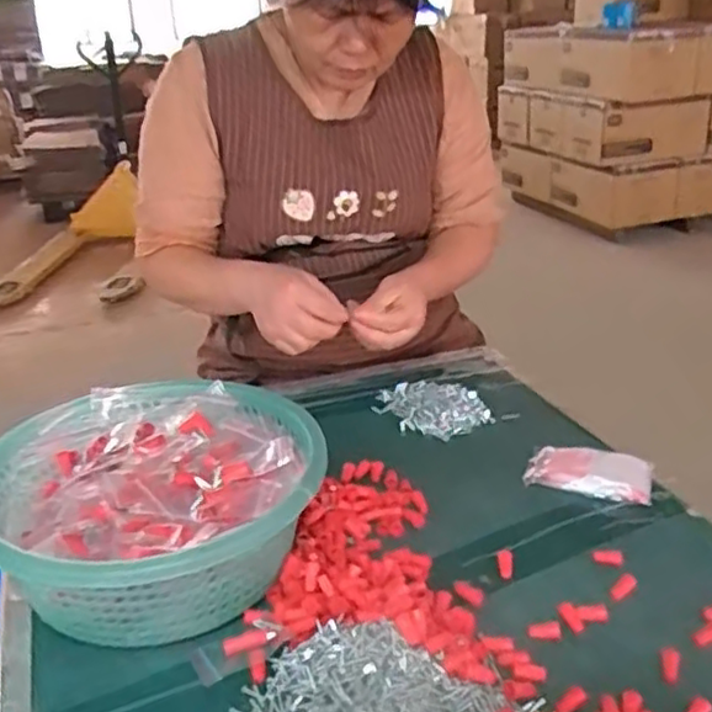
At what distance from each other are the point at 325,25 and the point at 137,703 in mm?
715

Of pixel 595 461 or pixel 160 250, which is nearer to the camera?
pixel 595 461

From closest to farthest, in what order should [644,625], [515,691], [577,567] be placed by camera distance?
1. [515,691]
2. [644,625]
3. [577,567]

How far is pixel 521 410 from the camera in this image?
0.896 meters

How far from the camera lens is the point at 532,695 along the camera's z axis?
52.2 centimetres

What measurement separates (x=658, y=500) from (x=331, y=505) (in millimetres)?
307

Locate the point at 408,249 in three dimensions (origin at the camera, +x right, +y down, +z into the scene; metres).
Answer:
(0.076, -0.156, 1.128)

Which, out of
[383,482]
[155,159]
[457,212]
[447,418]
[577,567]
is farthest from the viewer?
[457,212]

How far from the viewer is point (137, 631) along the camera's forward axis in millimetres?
564

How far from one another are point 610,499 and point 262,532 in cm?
36.0

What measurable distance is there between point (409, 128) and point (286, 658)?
2.484ft

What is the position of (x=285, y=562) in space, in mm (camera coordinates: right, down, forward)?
(-57, 166, 628)

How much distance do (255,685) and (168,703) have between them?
59 millimetres

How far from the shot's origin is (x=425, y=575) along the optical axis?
2.083 feet

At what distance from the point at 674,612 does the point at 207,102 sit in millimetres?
775

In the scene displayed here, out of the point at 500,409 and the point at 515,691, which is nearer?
the point at 515,691

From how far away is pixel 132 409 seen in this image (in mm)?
746

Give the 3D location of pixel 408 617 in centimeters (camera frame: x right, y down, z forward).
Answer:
(3.7, 18.7, 56.1)

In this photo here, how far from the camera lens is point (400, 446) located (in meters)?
0.845

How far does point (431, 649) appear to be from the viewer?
1.778 feet

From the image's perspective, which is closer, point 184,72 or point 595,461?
point 595,461

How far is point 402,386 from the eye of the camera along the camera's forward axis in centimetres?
95.3

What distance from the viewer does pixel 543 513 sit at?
726 mm
